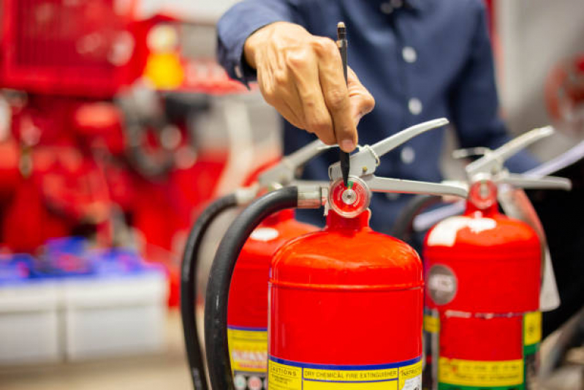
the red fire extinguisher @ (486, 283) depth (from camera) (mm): 1201
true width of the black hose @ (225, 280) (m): 0.023
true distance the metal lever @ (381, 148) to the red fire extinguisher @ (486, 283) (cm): 23.0
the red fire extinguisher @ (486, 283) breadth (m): 0.144
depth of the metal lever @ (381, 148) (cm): 112.3
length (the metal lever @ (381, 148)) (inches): 5.8
